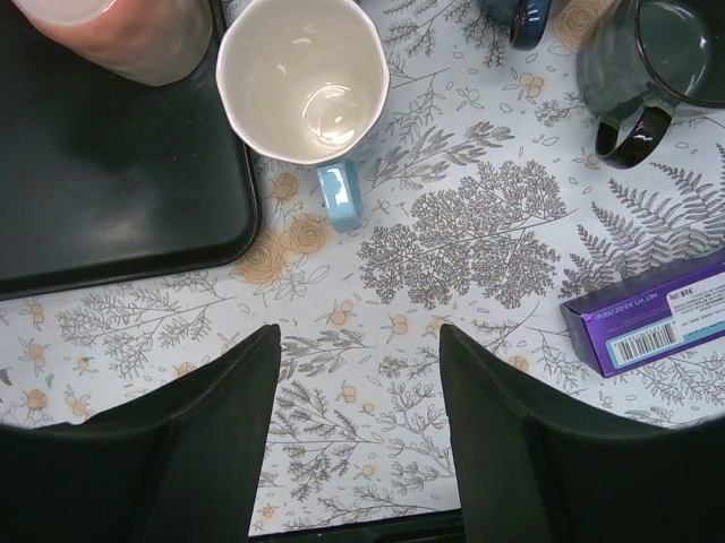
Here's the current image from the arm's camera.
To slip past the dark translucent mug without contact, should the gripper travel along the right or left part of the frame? left
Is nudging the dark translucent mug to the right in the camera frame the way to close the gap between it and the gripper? no
